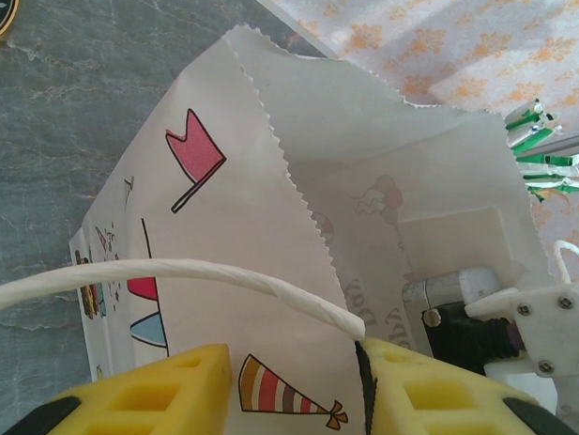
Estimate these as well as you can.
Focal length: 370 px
Check if the surface at column 492, row 20 is closer to camera than the surface at column 294, row 325.
nope
How far does the camera sit from the twisted paper handle at column 179, row 271, in meters? Number only.
0.085
Compare the depth of the surface at column 466, row 375 and the surface at column 567, row 150; which is closer to the camera?
surface at column 466, row 375
Along the viewing direction, how far away is the surface at column 277, row 367, in meters? Number only.
0.089
